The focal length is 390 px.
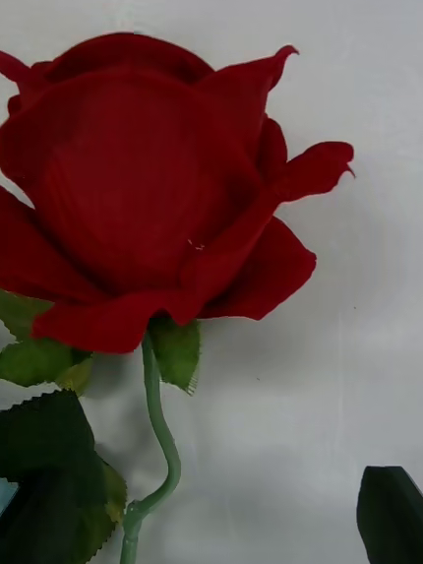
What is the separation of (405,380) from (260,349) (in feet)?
0.17

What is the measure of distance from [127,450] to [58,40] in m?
0.15

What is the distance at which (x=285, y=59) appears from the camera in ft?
0.40

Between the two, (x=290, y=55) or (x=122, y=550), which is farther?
(x=122, y=550)

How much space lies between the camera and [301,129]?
0.413ft

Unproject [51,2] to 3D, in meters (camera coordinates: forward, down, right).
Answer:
(0.131, -0.095, -0.054)

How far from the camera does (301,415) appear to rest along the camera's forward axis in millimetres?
138

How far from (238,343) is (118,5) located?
0.12 meters

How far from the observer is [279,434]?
0.459 ft

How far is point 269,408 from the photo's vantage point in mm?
139

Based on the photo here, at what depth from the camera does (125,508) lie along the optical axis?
0.15 m

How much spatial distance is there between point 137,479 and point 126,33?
0.523 feet

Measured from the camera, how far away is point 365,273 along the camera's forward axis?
129 mm

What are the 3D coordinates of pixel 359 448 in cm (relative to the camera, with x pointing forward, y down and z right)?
(13.7, 5.9, 5.3)

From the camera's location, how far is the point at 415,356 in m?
0.13

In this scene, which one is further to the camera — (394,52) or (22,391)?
(22,391)

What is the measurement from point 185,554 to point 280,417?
0.07 m

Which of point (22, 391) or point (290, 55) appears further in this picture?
point (22, 391)

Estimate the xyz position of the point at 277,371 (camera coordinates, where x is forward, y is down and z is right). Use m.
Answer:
(0.137, 0.032, 0.024)

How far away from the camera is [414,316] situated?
0.423ft

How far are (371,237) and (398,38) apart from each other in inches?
2.40
